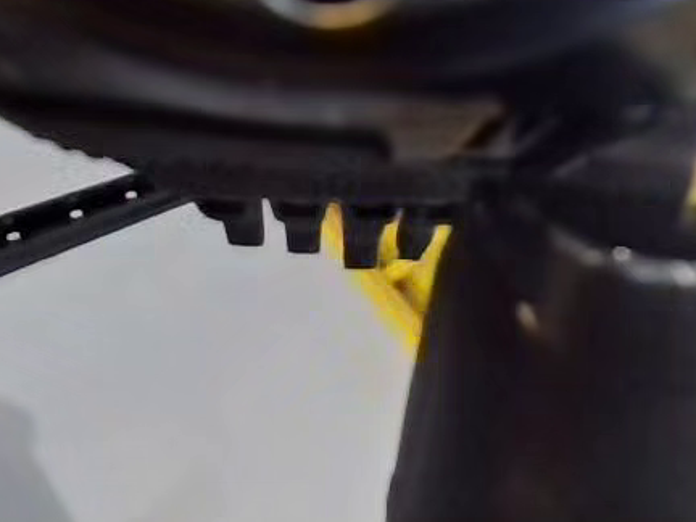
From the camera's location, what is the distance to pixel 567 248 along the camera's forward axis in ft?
0.183

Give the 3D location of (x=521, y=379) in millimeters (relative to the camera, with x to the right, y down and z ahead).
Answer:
(22, 15, 60)

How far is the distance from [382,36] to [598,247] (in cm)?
3.3

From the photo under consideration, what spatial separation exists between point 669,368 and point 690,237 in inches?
0.65

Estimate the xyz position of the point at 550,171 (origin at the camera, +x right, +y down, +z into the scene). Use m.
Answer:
(0.024, -0.011, 0.060)

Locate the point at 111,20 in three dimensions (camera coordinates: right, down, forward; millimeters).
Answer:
(-39, -39, 82)

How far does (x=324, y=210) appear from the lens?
99mm

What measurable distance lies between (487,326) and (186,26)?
0.068m

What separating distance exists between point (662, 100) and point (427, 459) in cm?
5.4

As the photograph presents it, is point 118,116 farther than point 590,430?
Yes

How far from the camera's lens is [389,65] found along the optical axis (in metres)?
0.052

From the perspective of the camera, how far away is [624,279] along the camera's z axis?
0.054 metres

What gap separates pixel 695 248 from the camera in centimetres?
5.9

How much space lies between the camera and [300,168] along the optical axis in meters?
0.063

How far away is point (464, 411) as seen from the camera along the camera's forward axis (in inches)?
2.55

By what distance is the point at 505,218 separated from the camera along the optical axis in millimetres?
62

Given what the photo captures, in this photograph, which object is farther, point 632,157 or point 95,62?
point 95,62

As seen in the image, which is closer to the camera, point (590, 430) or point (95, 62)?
point (590, 430)

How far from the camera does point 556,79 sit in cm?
5.4
